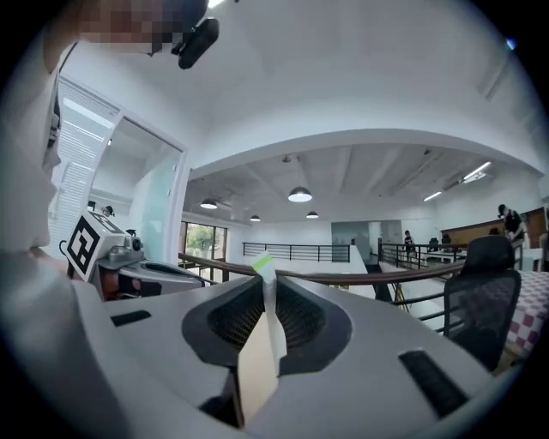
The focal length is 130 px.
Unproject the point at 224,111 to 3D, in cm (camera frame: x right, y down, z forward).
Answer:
(-78.3, -168.8, 166.7)

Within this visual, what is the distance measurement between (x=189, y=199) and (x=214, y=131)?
3.614 metres

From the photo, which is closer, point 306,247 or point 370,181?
point 370,181

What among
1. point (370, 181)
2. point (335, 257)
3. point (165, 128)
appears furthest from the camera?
point (335, 257)

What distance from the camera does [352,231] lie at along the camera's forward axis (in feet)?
20.125

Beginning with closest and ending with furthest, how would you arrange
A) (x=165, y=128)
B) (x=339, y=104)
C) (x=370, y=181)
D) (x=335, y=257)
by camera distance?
(x=339, y=104) < (x=165, y=128) < (x=370, y=181) < (x=335, y=257)

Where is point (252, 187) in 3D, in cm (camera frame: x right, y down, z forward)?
(-90.8, -127.5, 557.9)

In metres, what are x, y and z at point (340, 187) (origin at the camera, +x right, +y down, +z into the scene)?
(3.053, -1.327, 5.477)

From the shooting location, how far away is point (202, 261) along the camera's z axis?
4.401 feet

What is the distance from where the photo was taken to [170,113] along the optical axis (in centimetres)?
116.0

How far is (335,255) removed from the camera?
6144mm

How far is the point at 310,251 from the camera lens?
6.422 metres

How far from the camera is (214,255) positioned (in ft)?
22.542

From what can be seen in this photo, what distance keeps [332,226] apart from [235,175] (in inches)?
209.29

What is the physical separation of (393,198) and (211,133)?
7.923m

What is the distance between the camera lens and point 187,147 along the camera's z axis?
4.870 ft

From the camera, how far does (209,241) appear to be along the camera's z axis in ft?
22.132

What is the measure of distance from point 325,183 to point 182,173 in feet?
17.106

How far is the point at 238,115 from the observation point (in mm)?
1533

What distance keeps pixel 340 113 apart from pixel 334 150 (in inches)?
107.12

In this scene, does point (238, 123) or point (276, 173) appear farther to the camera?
point (276, 173)

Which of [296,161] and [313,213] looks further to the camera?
[313,213]

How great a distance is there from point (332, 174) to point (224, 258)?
23.465ft
